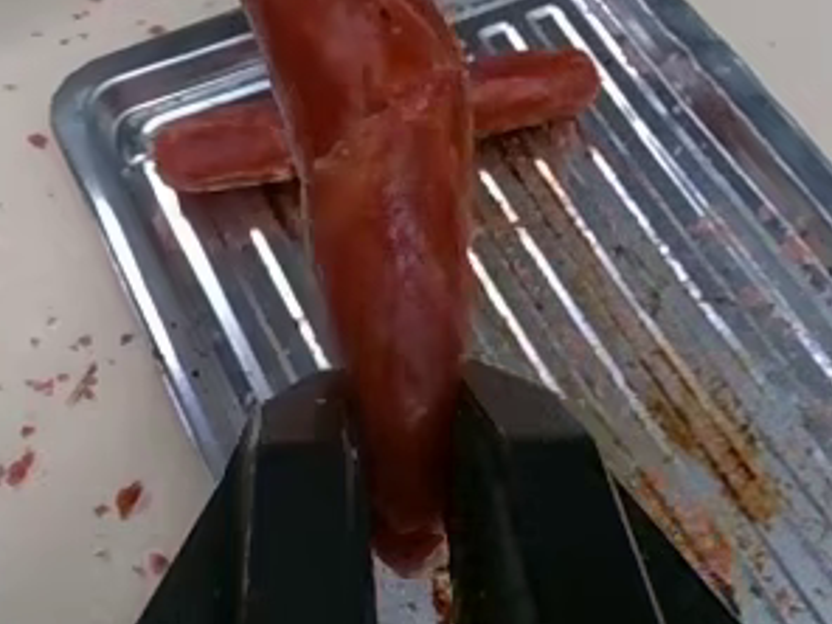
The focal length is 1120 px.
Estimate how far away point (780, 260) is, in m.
0.215
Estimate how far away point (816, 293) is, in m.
0.211
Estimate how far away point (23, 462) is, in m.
0.198
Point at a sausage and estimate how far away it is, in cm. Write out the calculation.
Position in the image: (355, 40)
Endpoints: (292, 157), (468, 109)
Size in the image = √((468 - 292)² + (157 - 109)²) = 182 px
Actual size ≈ 1.7 cm
Depth = focal length × actual size / size in the image = 1120 × 1.7 / 182 = 10.5 cm
